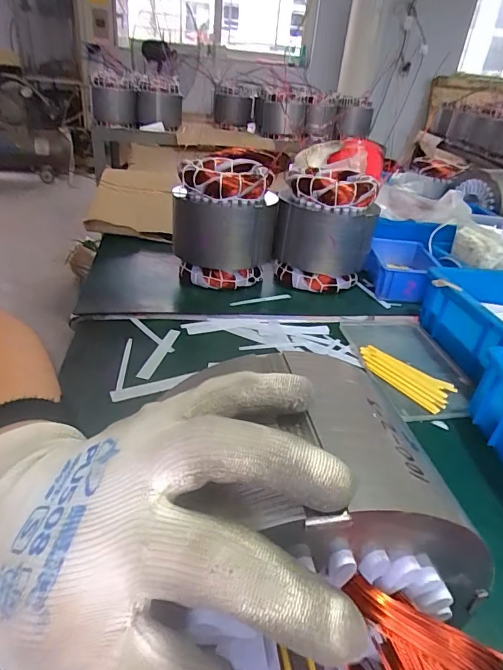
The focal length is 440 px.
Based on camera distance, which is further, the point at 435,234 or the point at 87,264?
the point at 87,264

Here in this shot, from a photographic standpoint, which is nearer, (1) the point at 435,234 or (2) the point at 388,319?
(2) the point at 388,319

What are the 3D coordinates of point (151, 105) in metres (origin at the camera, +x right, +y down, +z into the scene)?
(-0.360, -0.826, 1.574)

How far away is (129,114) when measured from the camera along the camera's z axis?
5.158 ft

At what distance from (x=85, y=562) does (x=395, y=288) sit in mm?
597

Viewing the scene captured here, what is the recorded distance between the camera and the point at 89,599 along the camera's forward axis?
123mm

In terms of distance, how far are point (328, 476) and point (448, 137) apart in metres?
2.166

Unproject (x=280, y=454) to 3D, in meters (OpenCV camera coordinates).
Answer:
(0.009, 0.036, 0.130)

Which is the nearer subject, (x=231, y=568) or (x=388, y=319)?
(x=231, y=568)

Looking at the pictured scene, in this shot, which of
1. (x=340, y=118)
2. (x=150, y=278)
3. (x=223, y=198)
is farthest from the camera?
(x=340, y=118)

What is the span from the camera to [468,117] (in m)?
1.824

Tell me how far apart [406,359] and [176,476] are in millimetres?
481

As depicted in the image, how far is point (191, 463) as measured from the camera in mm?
134

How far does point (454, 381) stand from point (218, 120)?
72.44 inches

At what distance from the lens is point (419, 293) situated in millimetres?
647

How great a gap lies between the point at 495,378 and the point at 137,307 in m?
0.424

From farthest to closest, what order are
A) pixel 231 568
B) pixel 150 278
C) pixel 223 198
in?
1. pixel 150 278
2. pixel 223 198
3. pixel 231 568

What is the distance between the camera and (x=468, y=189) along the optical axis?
96.0 cm

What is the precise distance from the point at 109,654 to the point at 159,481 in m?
0.046

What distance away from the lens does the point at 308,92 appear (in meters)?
1.829

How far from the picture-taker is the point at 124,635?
0.123m

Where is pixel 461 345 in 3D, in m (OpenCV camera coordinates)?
(0.258, 0.013, 0.536)

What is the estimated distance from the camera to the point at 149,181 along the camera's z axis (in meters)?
1.762
